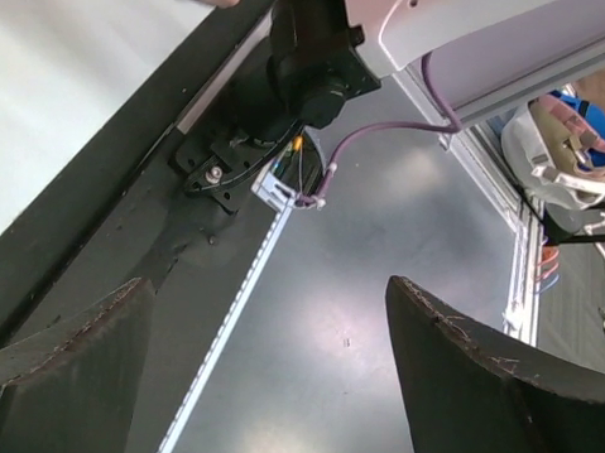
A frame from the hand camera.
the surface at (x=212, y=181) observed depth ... 15.5in
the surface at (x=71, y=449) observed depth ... 3.4in
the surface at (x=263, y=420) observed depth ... 14.8in
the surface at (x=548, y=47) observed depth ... 24.4in
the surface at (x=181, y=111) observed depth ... 16.3in
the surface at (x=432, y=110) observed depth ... 27.9in
